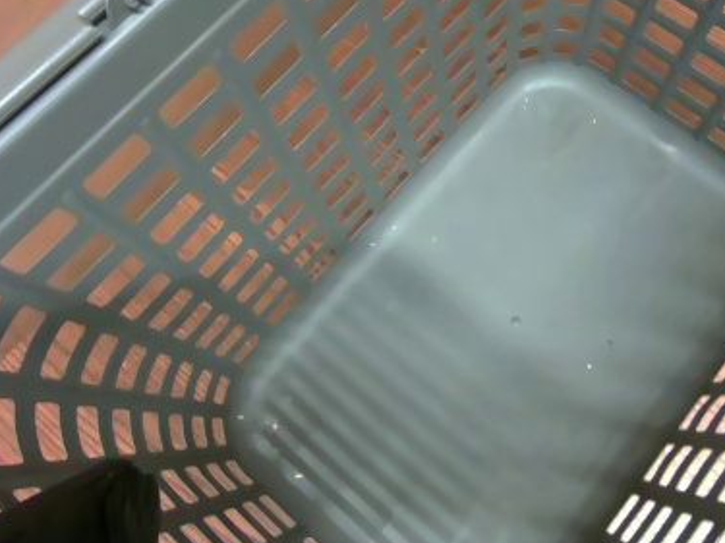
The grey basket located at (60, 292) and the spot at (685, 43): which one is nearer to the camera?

The grey basket located at (60, 292)

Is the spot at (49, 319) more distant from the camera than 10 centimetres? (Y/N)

Y

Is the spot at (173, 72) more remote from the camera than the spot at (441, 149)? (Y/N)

N

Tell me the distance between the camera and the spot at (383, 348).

Approx. 37.4 centimetres

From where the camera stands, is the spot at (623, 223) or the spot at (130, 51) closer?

The spot at (130, 51)

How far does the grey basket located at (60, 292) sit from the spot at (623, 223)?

Approx. 30.2 centimetres

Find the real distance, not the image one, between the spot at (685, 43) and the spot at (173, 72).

Approx. 26.6 centimetres

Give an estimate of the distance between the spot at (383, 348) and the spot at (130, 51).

Approx. 23.3 centimetres

